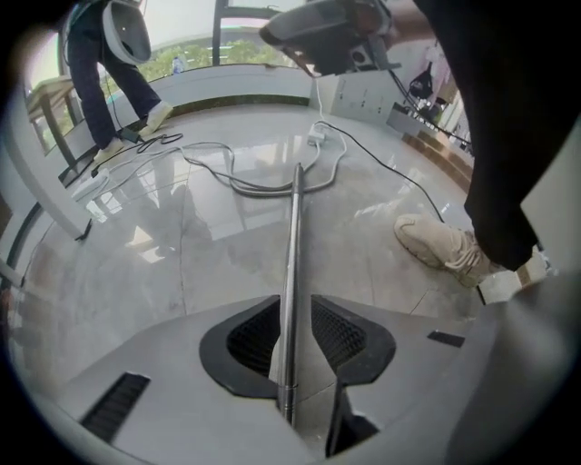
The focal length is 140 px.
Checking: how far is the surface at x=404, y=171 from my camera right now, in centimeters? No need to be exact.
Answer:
Estimated at 41 centimeters.
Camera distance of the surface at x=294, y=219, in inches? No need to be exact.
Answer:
Depth: 8 inches.
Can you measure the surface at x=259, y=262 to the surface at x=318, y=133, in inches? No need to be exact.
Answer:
The distance is about 17 inches.
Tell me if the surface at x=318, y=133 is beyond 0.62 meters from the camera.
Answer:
no
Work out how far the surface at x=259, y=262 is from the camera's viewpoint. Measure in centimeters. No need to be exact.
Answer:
Depth: 16 centimeters.
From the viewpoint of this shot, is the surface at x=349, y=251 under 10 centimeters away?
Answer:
no
